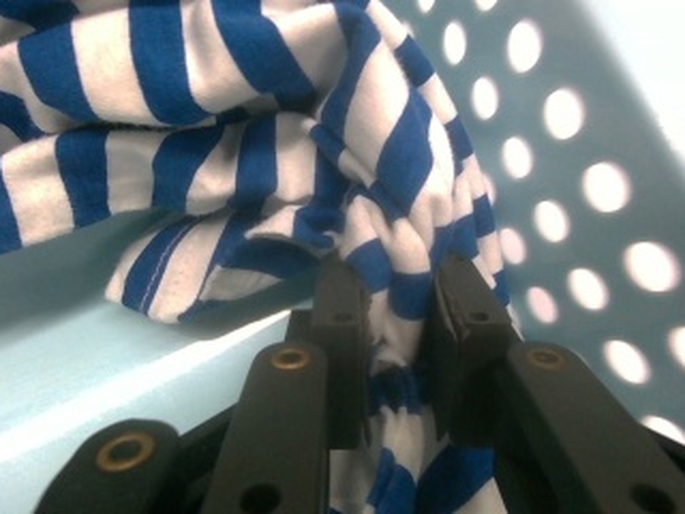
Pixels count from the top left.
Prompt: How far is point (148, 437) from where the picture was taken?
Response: 5.9 centimetres

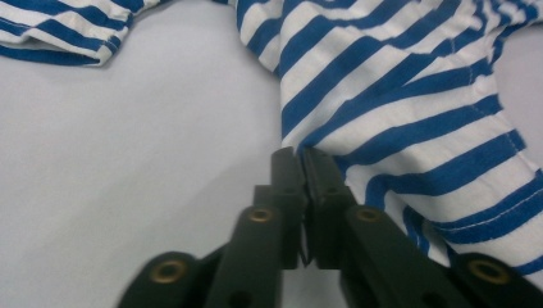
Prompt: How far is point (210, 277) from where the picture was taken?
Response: 5.8 centimetres

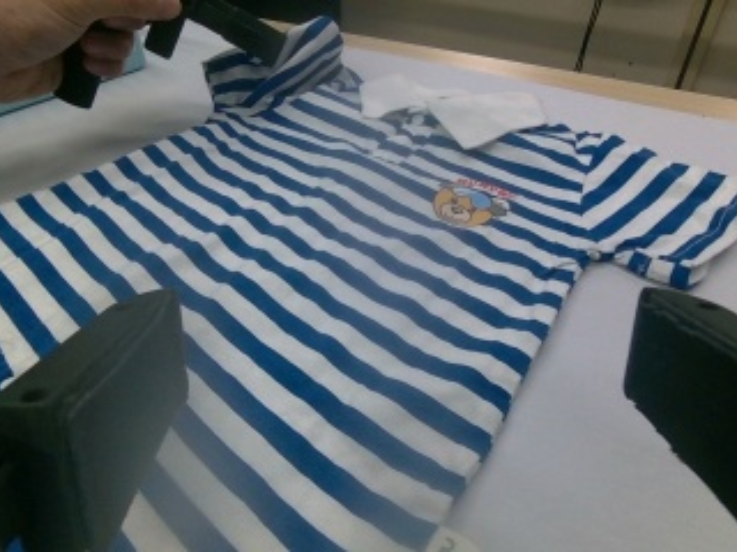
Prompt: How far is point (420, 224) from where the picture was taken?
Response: 25.4 centimetres

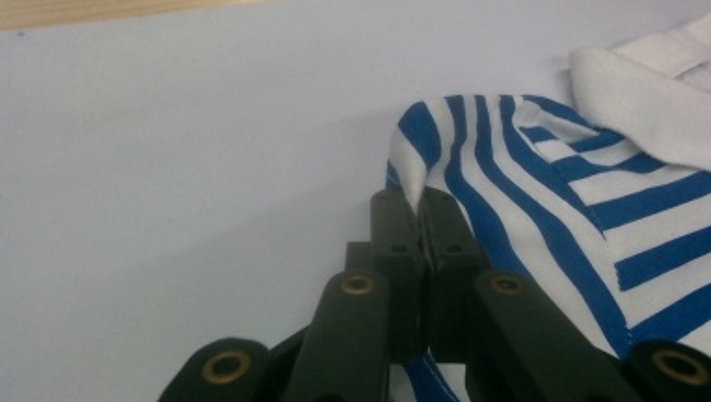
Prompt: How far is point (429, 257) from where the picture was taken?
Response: 8.1 centimetres

